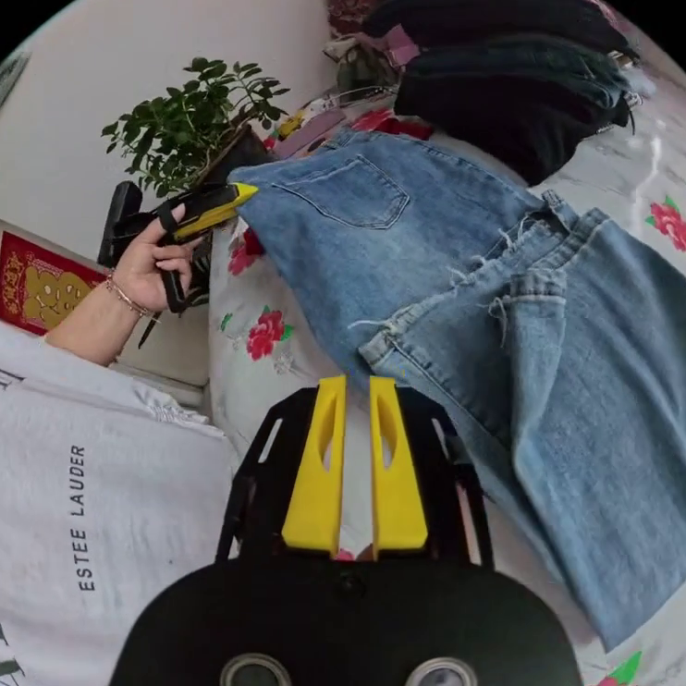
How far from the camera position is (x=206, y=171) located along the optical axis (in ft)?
1.54

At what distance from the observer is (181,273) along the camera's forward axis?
26.3 centimetres

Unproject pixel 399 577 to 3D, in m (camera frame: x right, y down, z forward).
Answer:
(0.012, 0.046, 0.038)

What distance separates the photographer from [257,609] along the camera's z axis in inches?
1.22

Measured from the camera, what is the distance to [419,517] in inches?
2.20

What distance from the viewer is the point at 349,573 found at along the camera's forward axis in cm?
3.9

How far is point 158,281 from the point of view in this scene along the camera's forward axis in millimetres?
252

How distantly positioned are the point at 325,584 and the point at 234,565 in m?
0.02

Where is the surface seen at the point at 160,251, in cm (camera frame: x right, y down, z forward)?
(-19.9, -10.9, 24.2)

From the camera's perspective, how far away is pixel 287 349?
286 mm

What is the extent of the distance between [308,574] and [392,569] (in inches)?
0.70

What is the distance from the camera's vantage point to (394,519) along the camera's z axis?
0.184 feet

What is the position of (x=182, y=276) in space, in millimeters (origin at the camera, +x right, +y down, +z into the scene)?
(-182, -82, 265)

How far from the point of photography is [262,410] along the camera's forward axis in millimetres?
272

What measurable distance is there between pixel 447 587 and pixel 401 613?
0.01 m
